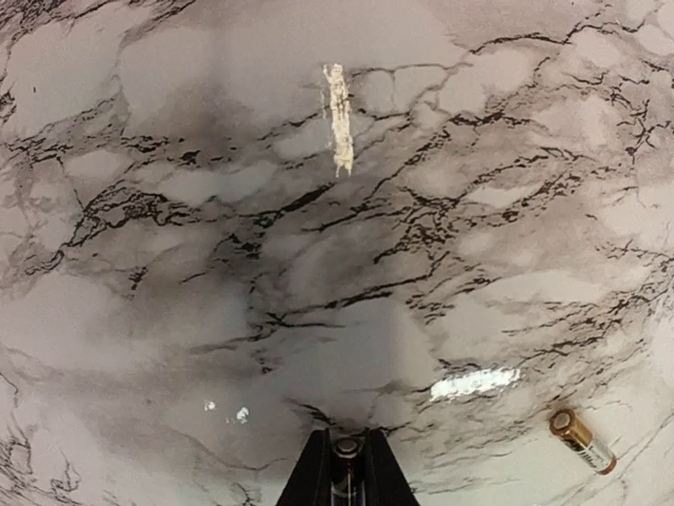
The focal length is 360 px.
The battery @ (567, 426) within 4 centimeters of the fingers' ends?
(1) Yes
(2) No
2
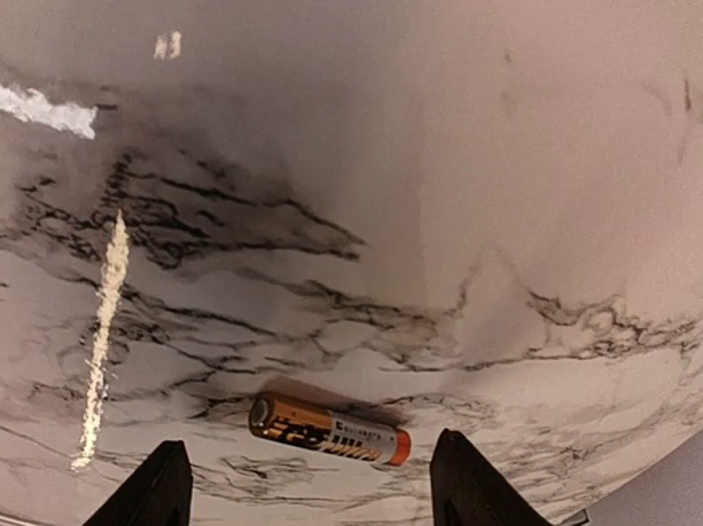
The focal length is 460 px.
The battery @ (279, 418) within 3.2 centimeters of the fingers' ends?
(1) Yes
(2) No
1
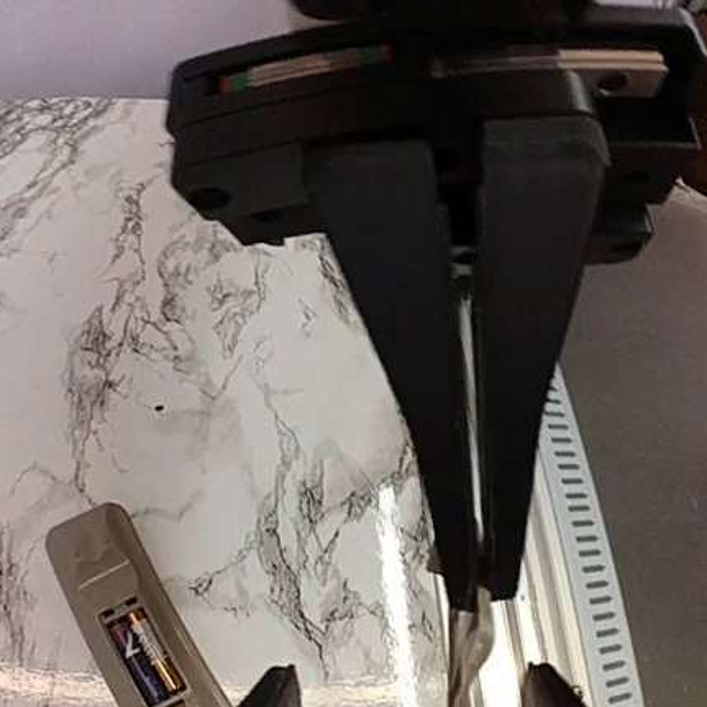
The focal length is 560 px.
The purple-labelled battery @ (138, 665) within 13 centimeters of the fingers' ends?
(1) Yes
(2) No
2
